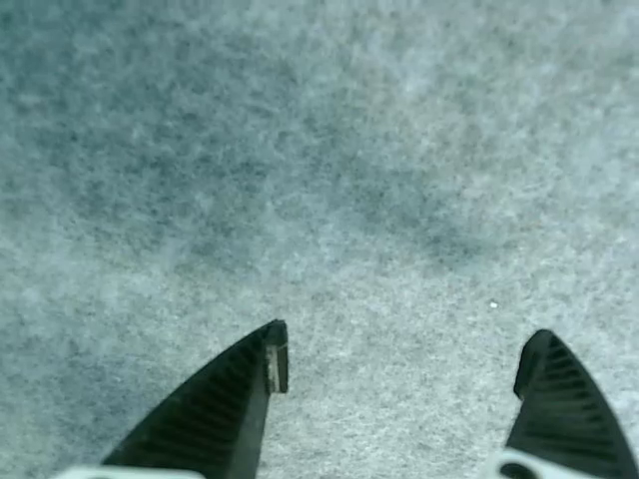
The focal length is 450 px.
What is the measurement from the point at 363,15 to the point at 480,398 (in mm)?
125

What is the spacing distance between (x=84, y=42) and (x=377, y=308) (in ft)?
0.345

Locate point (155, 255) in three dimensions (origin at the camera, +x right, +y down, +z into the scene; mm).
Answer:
(-51, 5, 130)

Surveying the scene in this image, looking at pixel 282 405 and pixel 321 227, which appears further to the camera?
pixel 282 405

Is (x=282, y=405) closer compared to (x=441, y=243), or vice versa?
(x=441, y=243)

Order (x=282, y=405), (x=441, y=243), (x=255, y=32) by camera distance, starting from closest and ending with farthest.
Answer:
(x=255, y=32)
(x=441, y=243)
(x=282, y=405)

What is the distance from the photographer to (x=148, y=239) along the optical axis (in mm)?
128

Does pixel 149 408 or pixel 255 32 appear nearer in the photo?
pixel 255 32

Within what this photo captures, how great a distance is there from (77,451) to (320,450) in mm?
85

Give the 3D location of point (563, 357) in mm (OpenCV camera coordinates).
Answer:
(51, 26, 100)

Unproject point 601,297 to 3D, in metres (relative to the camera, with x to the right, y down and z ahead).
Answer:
(0.083, 0.018, 0.139)

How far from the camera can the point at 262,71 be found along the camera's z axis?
0.365 feet

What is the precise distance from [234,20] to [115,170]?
0.163 feet

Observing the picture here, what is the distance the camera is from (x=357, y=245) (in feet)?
0.428

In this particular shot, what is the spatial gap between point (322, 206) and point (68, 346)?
0.092 meters

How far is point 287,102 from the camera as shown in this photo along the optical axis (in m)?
0.114

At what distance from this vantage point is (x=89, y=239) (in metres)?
0.128

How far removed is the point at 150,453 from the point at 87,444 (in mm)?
101

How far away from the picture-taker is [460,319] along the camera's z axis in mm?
142

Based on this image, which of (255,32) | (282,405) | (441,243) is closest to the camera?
(255,32)

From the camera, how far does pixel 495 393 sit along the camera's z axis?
0.501ft

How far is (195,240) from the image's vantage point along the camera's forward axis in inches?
5.06

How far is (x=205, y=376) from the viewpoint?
9.6cm
